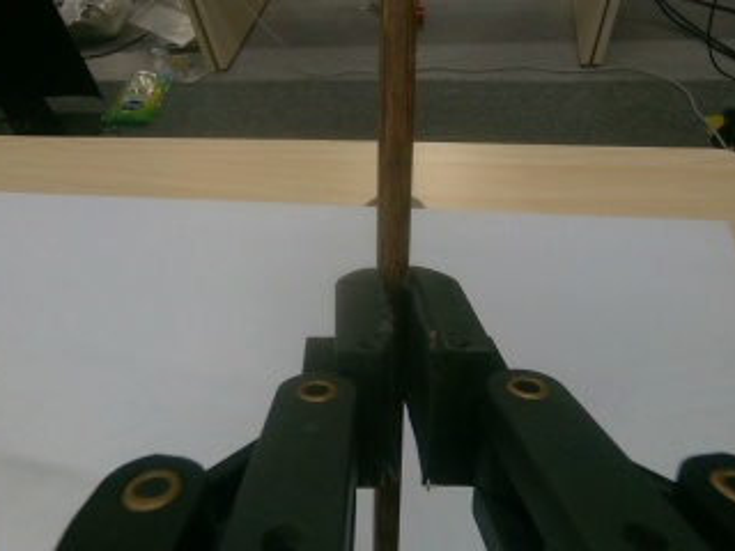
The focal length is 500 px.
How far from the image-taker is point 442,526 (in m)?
0.226

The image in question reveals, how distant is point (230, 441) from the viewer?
259mm

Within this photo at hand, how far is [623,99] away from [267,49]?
119.4 centimetres

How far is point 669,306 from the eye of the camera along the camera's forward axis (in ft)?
0.918

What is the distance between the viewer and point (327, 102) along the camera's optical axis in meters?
1.567

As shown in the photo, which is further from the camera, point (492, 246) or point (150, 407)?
point (492, 246)

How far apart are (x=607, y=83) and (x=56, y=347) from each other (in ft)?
5.270

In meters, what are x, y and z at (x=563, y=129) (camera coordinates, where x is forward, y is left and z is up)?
(1.386, -0.535, 0.399)

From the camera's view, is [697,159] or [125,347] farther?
[697,159]

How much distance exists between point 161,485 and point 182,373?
24.7 cm

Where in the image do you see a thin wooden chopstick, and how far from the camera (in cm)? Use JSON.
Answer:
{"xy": [391, 138], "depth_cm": 8.8}

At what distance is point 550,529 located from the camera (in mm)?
53

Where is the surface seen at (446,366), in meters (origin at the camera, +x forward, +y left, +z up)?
(0.075, -0.012, -0.014)

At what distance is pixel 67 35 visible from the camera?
1.311m

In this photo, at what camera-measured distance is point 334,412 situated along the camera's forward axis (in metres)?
0.066

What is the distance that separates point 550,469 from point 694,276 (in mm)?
286

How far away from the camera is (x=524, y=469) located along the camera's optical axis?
59 mm

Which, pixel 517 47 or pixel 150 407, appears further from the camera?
pixel 517 47
